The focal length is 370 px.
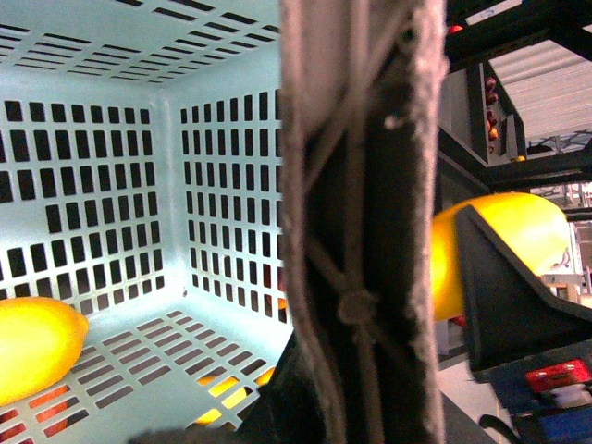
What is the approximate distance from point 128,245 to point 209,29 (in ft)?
0.643

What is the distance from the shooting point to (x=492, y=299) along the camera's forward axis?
6.35 inches

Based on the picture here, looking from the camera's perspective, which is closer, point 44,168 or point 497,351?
point 497,351

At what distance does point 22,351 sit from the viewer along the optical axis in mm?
217

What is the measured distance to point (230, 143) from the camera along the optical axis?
28.1 centimetres

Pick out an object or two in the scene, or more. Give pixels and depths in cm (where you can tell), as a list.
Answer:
- lemon (529,228)
- yellow fruit (32,355): 22.1 cm

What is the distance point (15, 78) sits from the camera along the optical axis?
0.235 metres

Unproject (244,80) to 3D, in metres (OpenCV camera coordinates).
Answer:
(-0.036, -0.102, 0.258)

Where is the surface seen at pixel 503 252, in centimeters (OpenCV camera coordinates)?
(9.1, 1.1, 16.1)

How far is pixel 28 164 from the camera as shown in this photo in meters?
0.247

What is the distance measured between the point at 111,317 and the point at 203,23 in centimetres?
24.1

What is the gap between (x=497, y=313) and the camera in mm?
160

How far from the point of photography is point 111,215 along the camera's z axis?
0.298m

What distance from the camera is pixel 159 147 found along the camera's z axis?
318mm

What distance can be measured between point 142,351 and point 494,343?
0.802ft

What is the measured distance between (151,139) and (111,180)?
0.161ft

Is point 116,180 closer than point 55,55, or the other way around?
point 55,55
